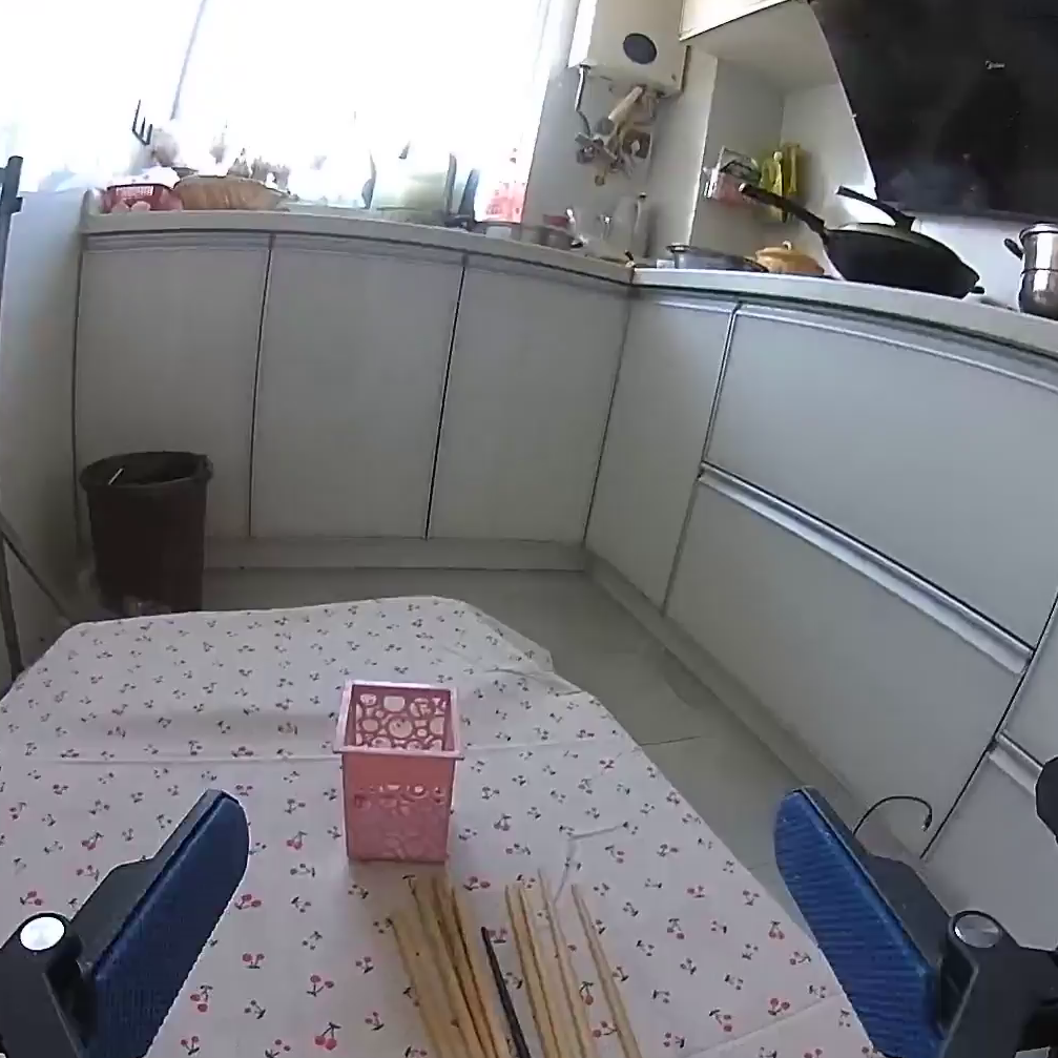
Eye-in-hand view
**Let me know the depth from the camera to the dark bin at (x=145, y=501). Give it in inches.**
36.7 in

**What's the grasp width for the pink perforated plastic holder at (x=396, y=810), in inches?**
2.6 in

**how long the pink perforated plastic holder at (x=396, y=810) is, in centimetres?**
11.9 cm

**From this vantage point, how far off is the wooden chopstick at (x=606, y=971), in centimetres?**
34.9 cm

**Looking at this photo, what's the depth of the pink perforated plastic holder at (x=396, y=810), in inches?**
15.2 in

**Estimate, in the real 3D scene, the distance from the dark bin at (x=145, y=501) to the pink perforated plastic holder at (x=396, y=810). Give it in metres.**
0.826 m

